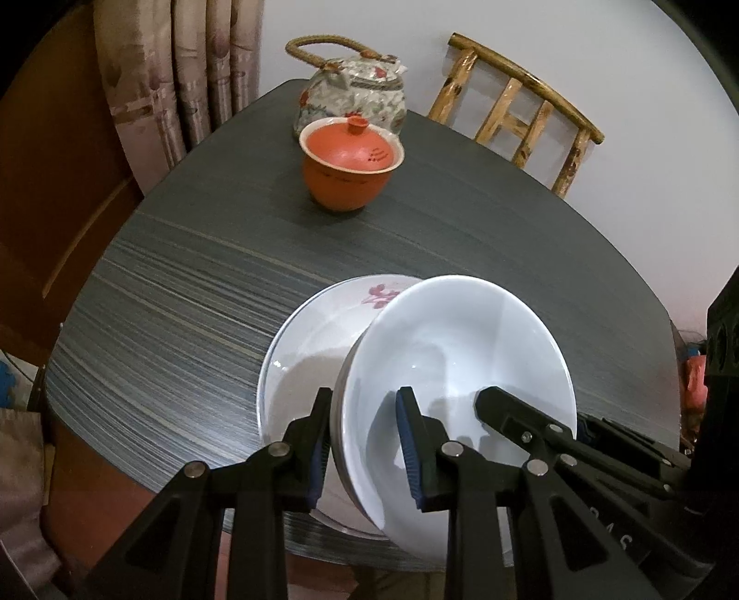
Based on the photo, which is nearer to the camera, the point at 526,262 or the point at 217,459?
the point at 217,459

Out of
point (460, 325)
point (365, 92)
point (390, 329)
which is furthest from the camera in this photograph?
point (365, 92)

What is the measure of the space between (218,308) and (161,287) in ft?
0.193

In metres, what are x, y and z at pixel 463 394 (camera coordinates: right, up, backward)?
(0.052, -0.041, -0.141)

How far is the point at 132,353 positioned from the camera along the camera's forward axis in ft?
0.548

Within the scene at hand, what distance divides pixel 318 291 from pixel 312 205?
95mm

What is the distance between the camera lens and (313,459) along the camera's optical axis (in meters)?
0.076

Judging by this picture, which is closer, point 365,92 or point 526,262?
point 365,92

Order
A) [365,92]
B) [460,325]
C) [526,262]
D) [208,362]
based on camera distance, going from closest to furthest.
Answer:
[460,325], [208,362], [365,92], [526,262]

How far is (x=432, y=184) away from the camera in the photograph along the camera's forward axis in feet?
1.045

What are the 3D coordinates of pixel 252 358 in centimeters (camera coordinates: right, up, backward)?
(-8.2, -2.9, -19.4)

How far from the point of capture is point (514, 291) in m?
0.287

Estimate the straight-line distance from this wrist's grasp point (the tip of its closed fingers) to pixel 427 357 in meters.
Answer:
0.034

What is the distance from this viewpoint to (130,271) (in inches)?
7.38

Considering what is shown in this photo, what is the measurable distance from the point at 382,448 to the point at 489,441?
0.207 feet

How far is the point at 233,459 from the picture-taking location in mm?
164

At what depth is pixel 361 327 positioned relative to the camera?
19.7 centimetres

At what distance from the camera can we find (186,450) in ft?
0.512

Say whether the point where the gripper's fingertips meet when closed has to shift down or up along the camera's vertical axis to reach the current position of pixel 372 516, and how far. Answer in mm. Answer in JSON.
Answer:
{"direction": "down", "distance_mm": 22}

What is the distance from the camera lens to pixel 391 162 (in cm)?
21.2

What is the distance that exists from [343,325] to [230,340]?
0.087 m

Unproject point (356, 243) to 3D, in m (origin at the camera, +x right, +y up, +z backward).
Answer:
(-0.008, 0.069, -0.254)

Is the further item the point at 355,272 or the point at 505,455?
the point at 355,272

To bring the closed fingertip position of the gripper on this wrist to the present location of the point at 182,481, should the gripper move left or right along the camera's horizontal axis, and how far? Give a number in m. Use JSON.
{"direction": "left", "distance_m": 0.052}

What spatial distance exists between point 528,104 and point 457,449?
715 mm

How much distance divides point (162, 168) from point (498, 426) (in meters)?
0.844

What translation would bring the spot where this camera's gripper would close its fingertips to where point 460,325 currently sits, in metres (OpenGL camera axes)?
(0.046, 0.032, -0.001)
